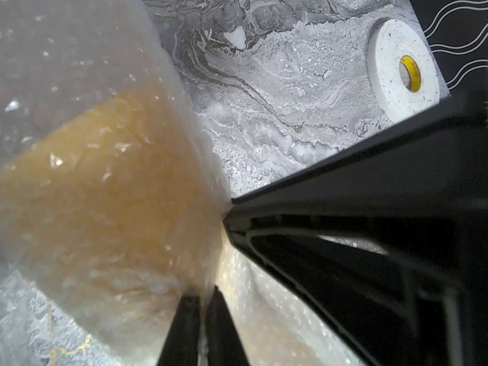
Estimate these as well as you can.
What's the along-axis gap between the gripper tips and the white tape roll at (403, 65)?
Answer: Estimated 27.1 cm.
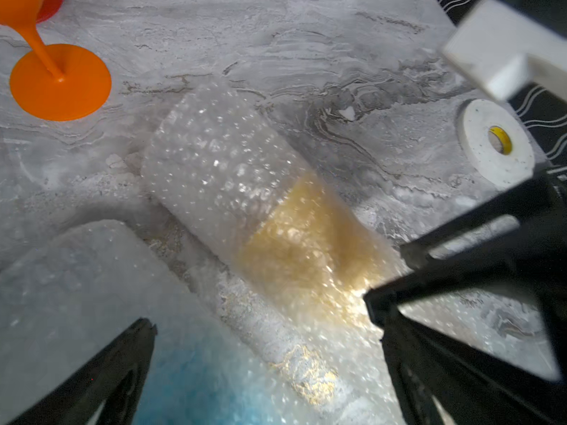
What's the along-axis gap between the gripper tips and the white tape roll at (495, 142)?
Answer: Estimated 28.8 cm.
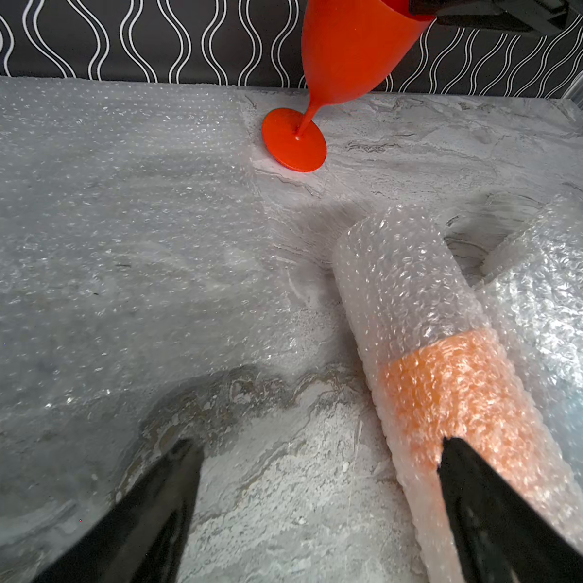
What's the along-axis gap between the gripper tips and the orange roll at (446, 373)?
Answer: Estimated 7.7 cm.
